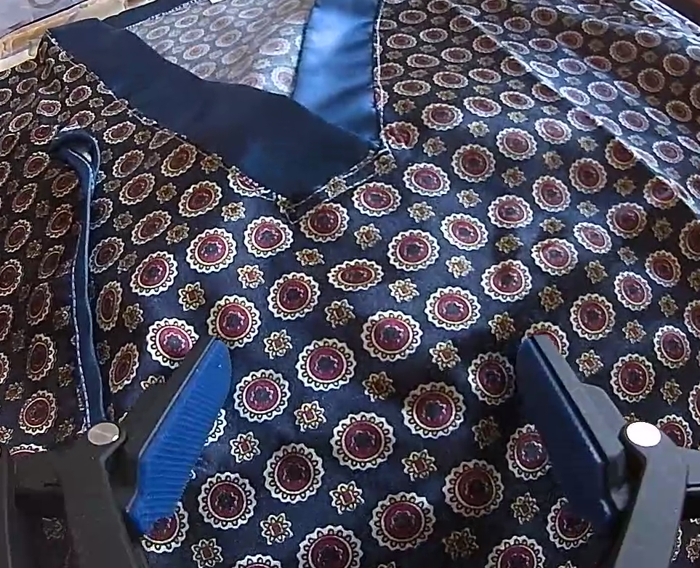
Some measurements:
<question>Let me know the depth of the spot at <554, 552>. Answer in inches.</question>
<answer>3.5</answer>
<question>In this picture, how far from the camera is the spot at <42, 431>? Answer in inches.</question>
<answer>4.2</answer>
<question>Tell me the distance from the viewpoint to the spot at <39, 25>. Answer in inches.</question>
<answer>31.7</answer>
